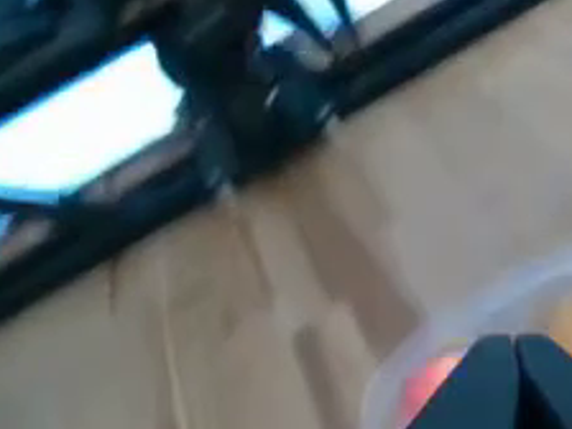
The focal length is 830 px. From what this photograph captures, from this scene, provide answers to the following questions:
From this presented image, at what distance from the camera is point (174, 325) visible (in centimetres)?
65.7

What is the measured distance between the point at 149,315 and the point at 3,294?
0.193 metres

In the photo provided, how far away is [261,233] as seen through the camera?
2.261 ft

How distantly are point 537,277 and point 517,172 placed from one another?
128mm

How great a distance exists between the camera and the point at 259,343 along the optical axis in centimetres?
59.0

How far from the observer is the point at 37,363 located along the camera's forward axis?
0.715 metres

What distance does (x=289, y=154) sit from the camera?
76.2 cm

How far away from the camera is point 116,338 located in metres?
0.683

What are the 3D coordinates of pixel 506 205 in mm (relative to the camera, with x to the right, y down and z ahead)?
(153, -6, 557)

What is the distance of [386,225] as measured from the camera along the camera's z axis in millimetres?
611

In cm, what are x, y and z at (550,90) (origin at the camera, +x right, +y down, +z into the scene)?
(20.8, -9.8, 62.9)

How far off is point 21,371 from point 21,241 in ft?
0.583

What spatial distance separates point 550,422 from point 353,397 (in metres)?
0.434

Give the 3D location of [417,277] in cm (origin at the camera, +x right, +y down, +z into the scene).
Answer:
(9.0, 4.2, 55.3)

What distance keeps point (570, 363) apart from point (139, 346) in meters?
0.593

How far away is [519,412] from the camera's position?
0.262 ft

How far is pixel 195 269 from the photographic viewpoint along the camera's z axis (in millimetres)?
699
